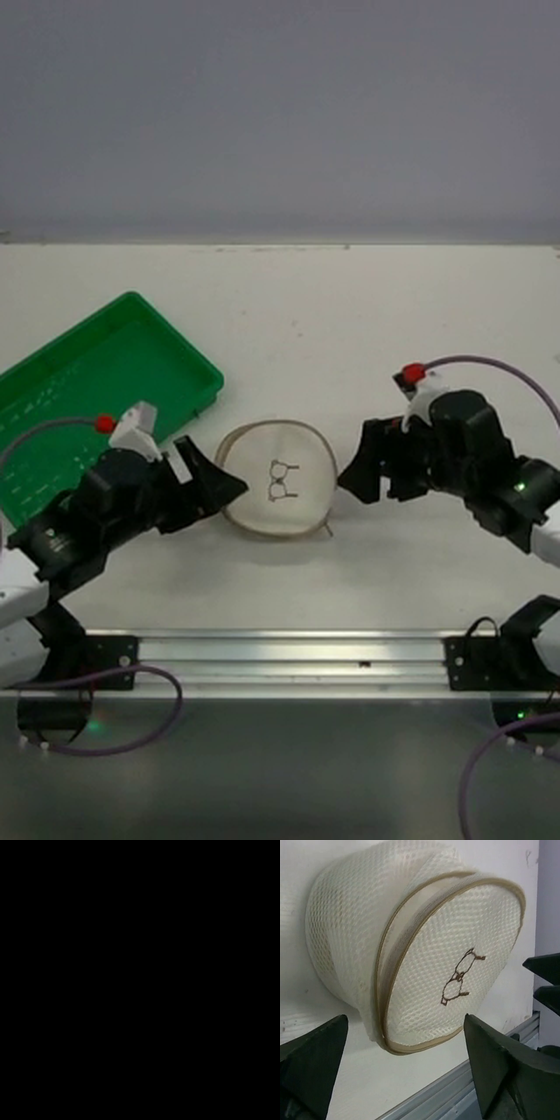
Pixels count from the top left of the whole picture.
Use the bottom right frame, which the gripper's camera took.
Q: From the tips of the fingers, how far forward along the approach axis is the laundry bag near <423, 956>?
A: 1.2 in or so.
